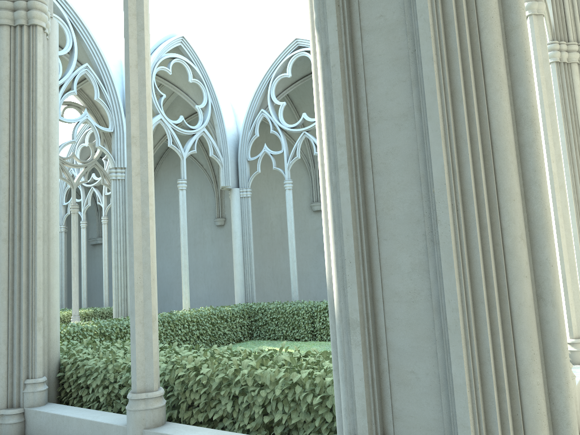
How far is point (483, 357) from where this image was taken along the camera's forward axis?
186 cm

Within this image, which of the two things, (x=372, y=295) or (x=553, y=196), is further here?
(x=553, y=196)

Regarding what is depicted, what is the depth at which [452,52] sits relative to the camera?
6.56ft

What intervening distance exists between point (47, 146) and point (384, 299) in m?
3.73

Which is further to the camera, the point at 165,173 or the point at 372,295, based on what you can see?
the point at 165,173

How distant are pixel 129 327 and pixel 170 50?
7550 mm

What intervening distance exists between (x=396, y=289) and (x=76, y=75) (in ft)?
32.6

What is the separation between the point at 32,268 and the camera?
4.16 m

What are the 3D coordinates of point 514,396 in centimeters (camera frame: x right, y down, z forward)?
(84, 67, 188)

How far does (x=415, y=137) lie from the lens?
2073 mm

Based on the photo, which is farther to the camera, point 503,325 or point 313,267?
point 313,267

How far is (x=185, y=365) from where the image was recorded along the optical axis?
3929 mm

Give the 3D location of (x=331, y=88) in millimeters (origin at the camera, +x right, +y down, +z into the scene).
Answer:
(186, -586, 2275)

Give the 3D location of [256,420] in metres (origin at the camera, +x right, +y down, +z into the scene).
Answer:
(-0.21, 1.29, 3.20)

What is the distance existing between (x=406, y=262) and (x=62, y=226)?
19363mm

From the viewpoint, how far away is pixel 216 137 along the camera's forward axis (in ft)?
45.6

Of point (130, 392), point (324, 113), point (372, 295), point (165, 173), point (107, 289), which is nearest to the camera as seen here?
point (372, 295)

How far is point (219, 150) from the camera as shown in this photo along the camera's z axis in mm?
13470

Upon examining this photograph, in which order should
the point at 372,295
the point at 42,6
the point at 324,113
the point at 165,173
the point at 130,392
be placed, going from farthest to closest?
1. the point at 165,173
2. the point at 42,6
3. the point at 130,392
4. the point at 324,113
5. the point at 372,295

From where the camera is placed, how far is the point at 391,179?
83.5 inches

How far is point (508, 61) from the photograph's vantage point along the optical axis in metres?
2.08

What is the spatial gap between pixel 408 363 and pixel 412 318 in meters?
0.18

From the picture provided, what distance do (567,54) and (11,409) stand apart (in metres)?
6.78
